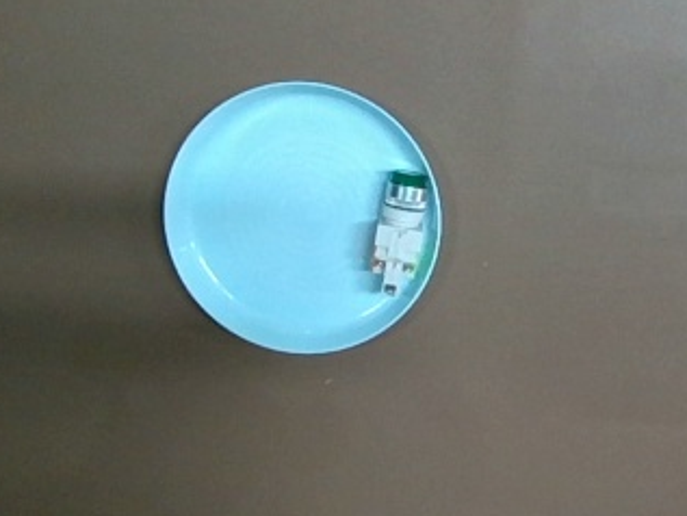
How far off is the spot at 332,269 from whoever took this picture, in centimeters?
Approximately 58.8 cm.
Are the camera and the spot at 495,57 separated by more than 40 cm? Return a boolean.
true
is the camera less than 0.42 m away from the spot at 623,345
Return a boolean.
false
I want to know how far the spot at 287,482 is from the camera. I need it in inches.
I'd estimate 24.9 in.
